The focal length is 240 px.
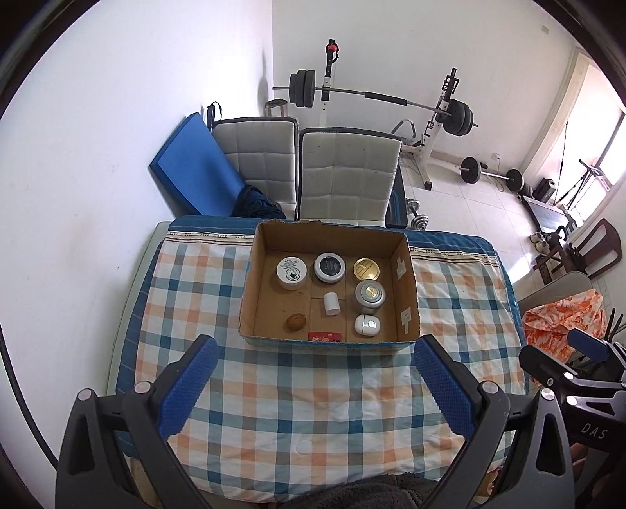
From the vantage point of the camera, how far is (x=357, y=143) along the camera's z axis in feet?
2.63

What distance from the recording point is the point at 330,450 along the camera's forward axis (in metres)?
0.37

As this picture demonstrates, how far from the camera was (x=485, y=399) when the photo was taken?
0.06m

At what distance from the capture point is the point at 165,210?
2.309 feet

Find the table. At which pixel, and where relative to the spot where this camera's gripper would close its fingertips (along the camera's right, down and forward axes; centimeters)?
[313, 395], offset (-0.1, 22.5, 30.1)

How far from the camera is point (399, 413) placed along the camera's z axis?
16.25 inches

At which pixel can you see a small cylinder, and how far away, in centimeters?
(330,304), 51.5 centimeters

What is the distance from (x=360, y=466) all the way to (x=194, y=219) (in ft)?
2.50

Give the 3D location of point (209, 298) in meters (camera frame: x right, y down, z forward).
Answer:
(-0.247, 0.078, 0.524)

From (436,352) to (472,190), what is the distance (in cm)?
259.6

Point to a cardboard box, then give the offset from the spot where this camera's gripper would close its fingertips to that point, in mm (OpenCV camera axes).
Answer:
(407, 291), offset (200, 22, 356)

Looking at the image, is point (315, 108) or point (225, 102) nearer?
point (225, 102)

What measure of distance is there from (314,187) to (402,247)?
1.768 ft

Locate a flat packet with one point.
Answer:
(324, 336)

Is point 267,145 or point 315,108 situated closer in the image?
point 267,145

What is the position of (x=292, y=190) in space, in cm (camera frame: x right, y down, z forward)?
(-10.1, -33.9, 105.3)

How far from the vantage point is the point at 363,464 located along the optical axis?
1.144ft

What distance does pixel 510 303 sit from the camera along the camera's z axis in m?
0.54

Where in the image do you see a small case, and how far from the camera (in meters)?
(367,324), 0.492 meters

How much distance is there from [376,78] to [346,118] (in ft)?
1.62

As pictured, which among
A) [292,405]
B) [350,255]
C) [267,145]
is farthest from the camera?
[267,145]

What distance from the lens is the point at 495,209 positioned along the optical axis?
188.5 centimetres
